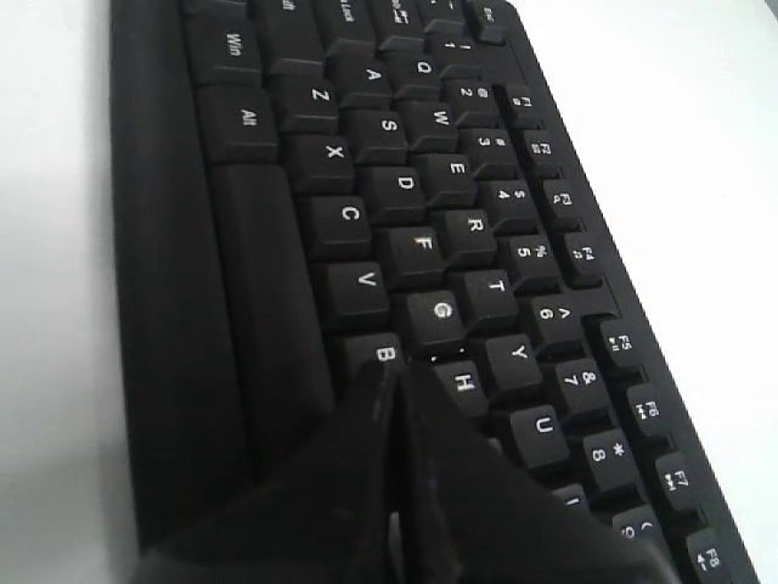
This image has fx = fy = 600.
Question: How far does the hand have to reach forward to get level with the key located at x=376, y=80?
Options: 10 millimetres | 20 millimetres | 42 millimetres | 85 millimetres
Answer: 85 millimetres

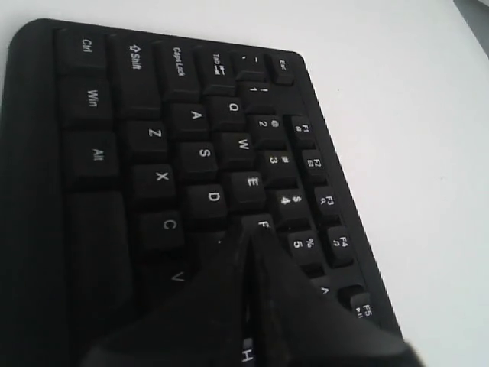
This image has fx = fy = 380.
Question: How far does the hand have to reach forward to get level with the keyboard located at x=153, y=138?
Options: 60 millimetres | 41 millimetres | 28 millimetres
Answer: 41 millimetres

